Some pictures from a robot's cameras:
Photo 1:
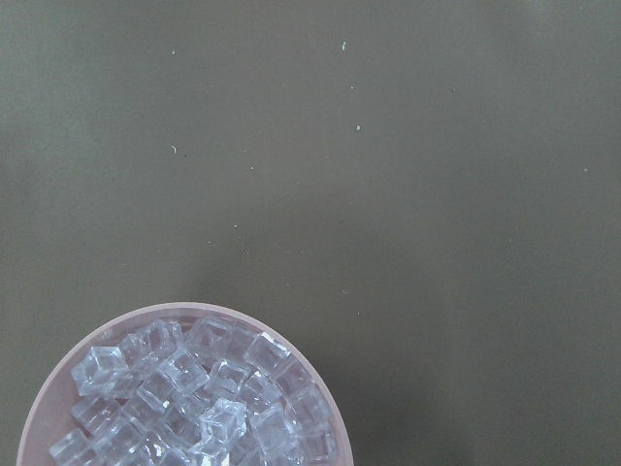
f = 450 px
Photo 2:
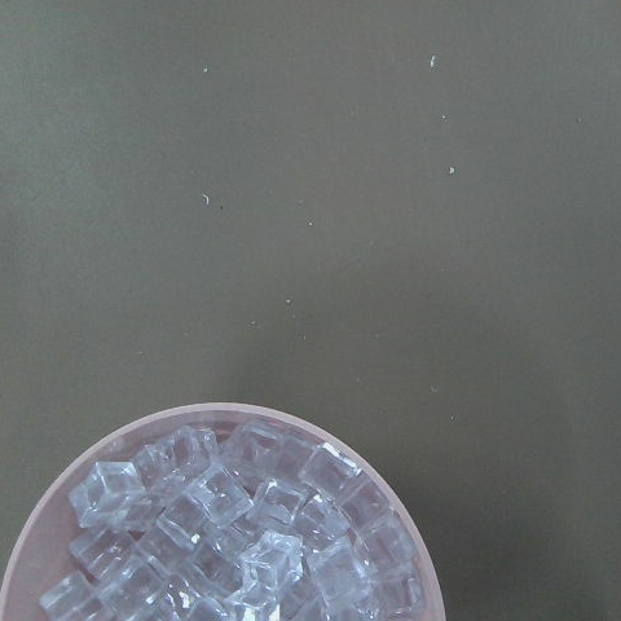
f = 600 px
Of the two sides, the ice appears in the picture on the left.
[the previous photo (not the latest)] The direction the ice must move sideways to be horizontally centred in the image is right.
